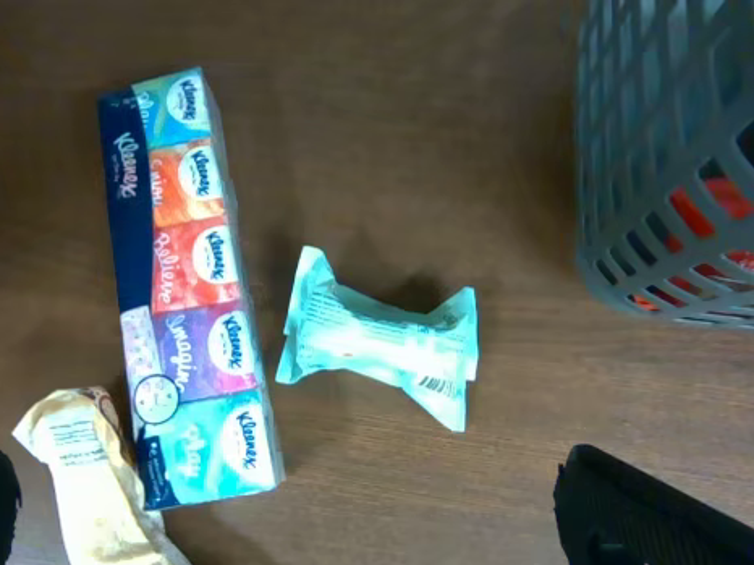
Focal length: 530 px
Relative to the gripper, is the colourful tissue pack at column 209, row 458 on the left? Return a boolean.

true

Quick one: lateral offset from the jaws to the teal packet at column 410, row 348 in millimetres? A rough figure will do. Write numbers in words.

right by sixty millimetres

